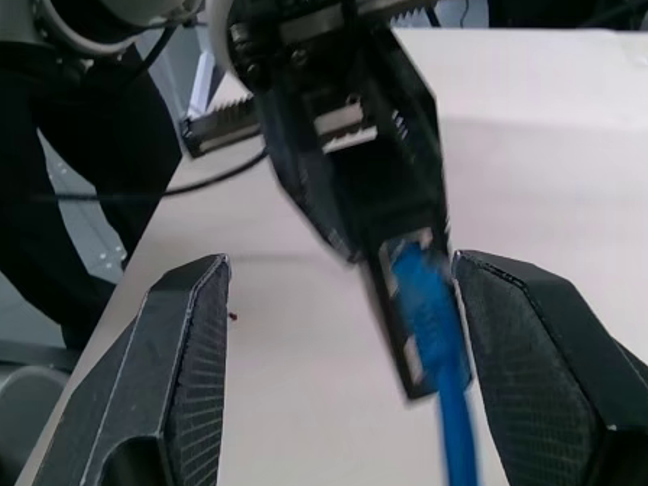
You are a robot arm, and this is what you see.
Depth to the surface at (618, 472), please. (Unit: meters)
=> 0.062
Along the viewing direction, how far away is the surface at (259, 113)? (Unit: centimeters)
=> 16.9
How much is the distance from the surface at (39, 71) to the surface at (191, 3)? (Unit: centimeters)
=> 10.1
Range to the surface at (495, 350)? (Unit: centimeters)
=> 8.7
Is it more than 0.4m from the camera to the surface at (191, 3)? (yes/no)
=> no
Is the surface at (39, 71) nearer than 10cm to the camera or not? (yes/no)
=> no
